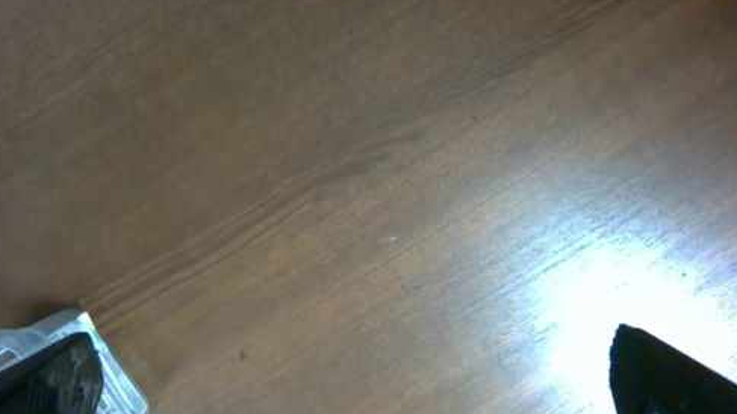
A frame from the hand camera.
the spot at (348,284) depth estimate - 405 millimetres.
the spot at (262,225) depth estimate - 393 millimetres.
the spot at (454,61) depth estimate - 398 millimetres.
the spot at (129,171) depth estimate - 377 millimetres.
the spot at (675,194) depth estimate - 430 millimetres.
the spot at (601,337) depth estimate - 434 millimetres.
